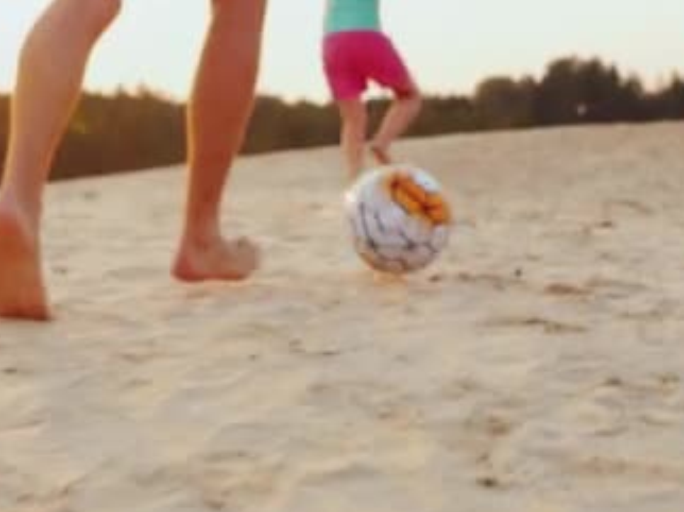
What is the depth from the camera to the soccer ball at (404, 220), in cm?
418.0
